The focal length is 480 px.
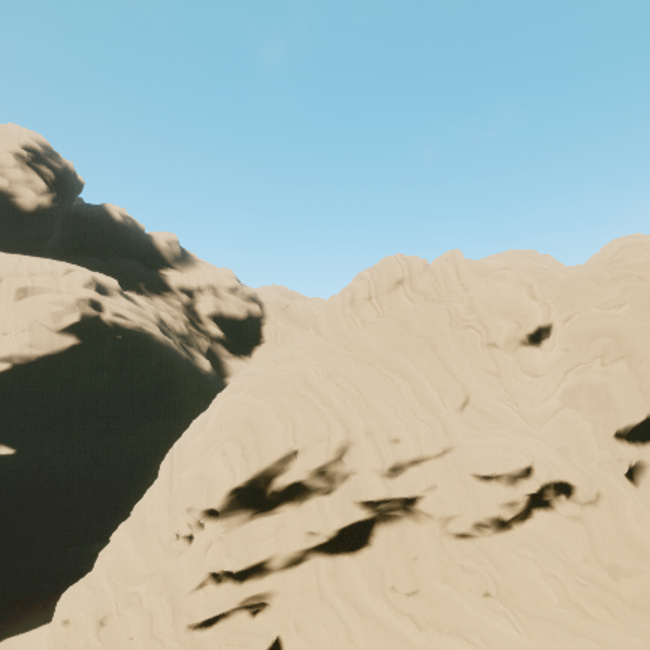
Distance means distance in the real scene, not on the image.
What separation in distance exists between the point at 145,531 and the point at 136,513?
1.85 meters

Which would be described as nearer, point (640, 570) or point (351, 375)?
point (640, 570)

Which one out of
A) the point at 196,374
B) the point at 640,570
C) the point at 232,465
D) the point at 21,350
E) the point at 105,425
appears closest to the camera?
the point at 640,570

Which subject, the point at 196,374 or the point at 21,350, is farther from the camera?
the point at 196,374

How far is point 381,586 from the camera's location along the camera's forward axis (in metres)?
26.1

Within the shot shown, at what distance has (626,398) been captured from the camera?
25326 millimetres

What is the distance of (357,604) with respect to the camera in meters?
25.7

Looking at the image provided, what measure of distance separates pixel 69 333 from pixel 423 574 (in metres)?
52.8

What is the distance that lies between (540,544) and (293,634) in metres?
14.7

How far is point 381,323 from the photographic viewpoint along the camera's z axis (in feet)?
124

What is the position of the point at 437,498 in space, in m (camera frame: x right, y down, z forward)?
(6.62, 10.23, 26.62)

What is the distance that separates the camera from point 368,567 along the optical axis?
26.7 meters

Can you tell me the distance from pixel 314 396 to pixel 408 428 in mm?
6308

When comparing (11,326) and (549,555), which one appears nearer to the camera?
(549,555)

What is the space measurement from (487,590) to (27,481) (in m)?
53.1

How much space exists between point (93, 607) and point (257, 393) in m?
18.1

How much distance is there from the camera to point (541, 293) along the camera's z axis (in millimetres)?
34012

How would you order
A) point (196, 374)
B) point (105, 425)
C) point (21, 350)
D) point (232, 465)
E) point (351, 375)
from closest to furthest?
point (232, 465)
point (351, 375)
point (21, 350)
point (105, 425)
point (196, 374)

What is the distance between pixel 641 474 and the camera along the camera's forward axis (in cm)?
2468

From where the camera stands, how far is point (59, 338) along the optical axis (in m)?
60.8

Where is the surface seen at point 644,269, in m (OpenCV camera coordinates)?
(22.33, -3.81, 31.24)

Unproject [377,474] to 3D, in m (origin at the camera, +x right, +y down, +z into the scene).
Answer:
(3.18, 8.93, 27.42)

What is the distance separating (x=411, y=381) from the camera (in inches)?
1270
